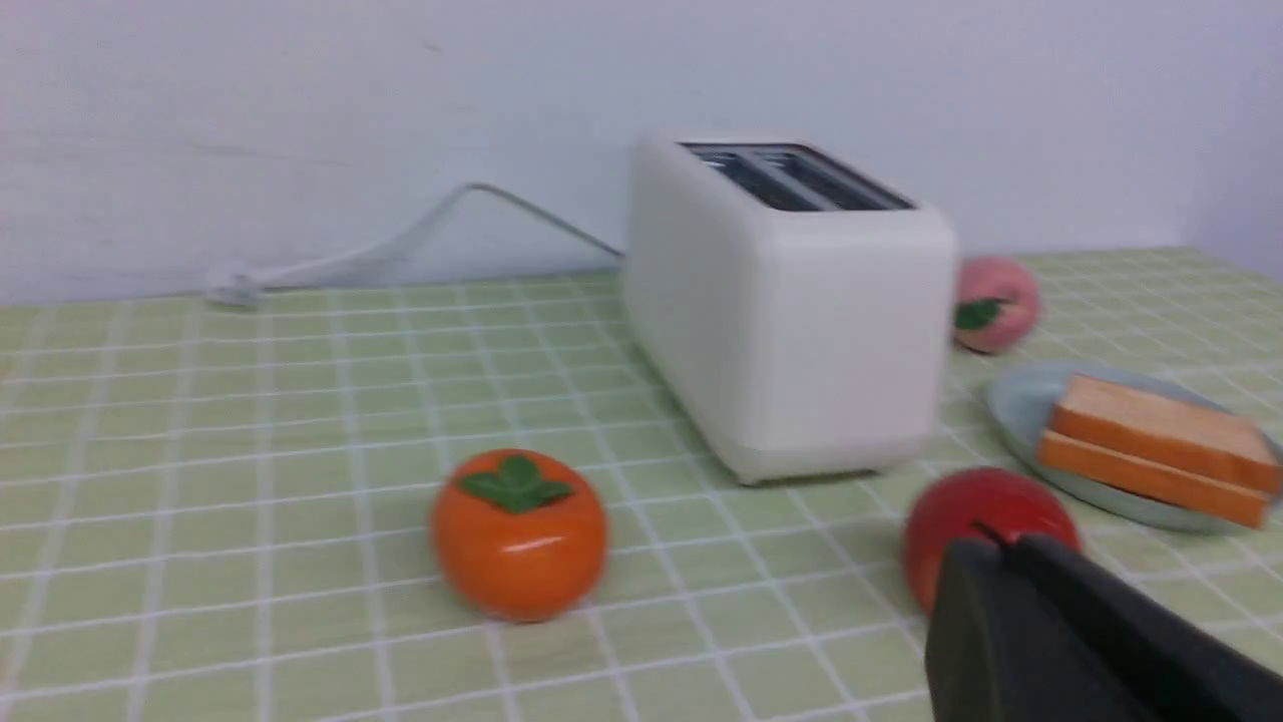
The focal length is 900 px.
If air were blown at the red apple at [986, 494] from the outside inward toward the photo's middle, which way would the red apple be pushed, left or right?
left
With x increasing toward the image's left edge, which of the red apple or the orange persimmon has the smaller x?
the red apple
